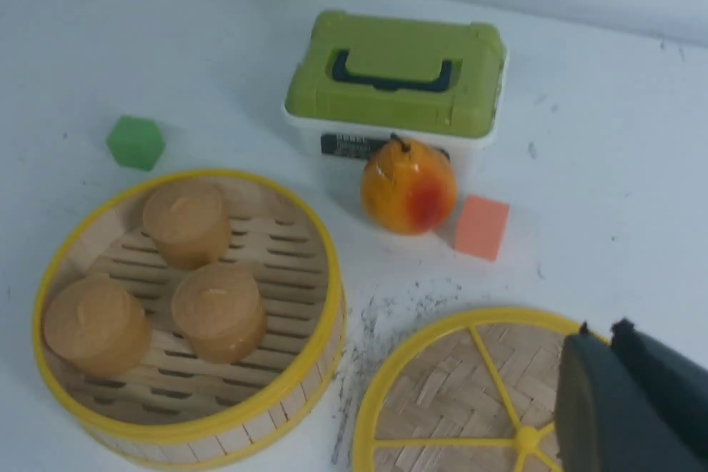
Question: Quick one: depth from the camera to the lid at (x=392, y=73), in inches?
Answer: 22.6 in

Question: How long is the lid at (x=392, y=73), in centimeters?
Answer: 17.8 cm

